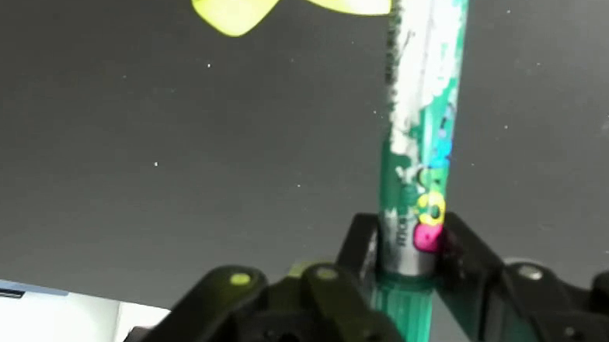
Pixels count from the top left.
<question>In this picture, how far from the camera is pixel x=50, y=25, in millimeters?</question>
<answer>Around 261 mm.</answer>
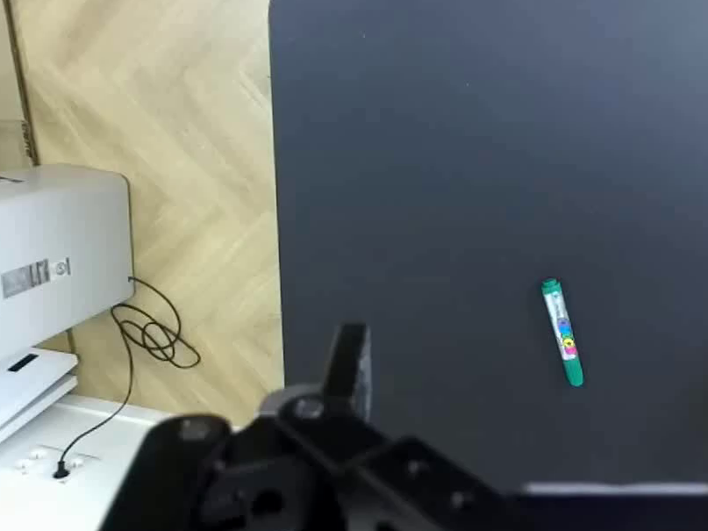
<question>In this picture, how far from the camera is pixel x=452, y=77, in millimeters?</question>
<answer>Around 625 mm.</answer>
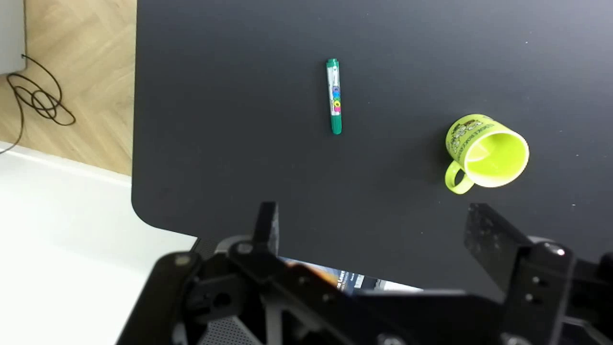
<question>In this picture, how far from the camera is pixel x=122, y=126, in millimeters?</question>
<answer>Around 1389 mm.</answer>
